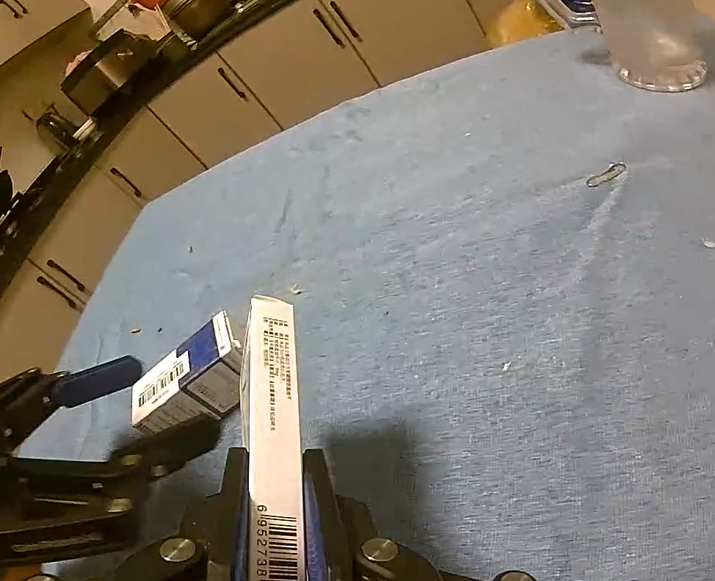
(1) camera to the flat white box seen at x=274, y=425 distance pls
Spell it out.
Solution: eleven centimetres
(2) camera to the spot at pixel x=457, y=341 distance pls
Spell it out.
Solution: twenty centimetres
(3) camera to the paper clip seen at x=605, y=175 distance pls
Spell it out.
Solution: twenty-two centimetres
